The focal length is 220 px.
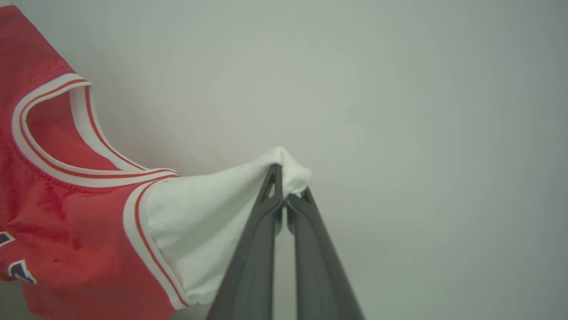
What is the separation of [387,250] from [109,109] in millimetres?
477

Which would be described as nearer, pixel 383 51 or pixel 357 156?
pixel 383 51

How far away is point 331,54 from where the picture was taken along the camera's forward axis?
255 millimetres

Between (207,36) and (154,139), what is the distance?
175 millimetres

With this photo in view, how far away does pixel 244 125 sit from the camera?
29.8 centimetres

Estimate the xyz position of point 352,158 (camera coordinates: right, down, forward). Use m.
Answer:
(0.092, 0.000, 0.284)

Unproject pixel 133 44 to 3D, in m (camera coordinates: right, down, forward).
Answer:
(-0.208, -0.158, 0.294)

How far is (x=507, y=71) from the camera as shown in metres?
0.22

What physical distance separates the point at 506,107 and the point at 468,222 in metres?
0.15

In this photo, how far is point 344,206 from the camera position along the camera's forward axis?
306 mm

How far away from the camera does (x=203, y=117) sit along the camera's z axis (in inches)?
12.05

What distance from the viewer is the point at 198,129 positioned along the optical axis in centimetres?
31.3

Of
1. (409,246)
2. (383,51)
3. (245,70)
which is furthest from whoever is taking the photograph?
(409,246)

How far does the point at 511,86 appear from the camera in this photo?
0.22 meters

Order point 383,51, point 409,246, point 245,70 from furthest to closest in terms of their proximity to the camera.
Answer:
1. point 409,246
2. point 245,70
3. point 383,51

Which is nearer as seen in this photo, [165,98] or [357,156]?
[357,156]

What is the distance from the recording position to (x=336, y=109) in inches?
10.61

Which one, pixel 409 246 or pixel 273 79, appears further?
pixel 409 246

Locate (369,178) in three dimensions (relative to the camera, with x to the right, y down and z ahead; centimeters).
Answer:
(11.6, 2.8, 28.7)

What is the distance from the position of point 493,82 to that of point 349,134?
0.540 feet

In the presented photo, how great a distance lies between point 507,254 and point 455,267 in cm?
7.0

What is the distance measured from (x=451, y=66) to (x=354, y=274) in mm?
314

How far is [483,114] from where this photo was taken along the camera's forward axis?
0.24 m
